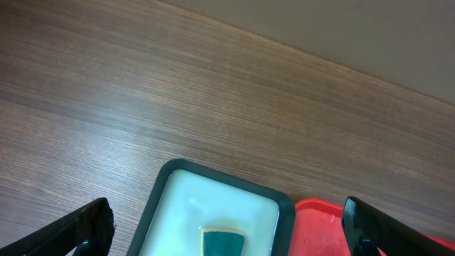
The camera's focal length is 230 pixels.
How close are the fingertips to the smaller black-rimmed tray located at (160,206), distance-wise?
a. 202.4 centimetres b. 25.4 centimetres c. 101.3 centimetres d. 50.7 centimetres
b
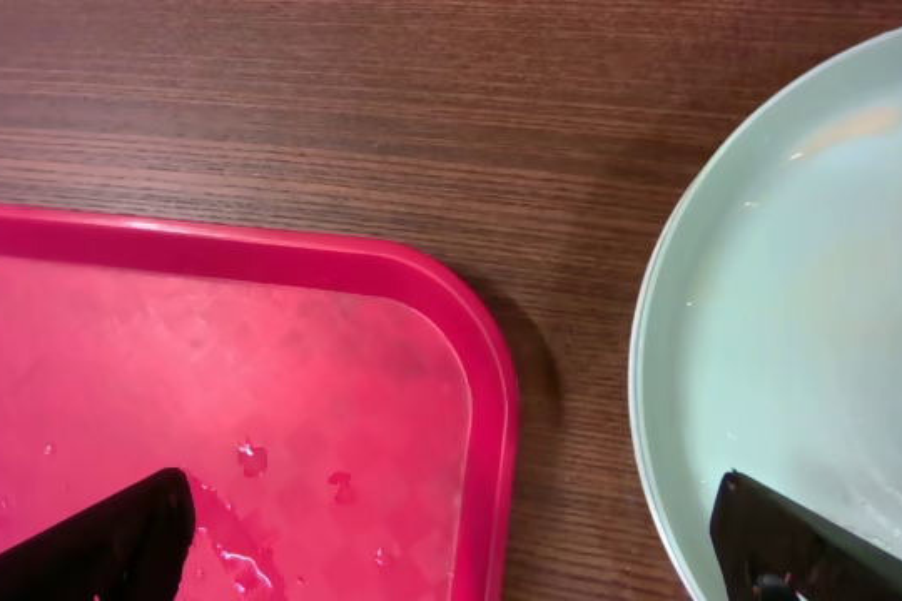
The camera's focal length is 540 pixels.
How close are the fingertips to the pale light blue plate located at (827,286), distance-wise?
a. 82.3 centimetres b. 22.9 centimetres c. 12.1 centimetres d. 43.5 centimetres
c
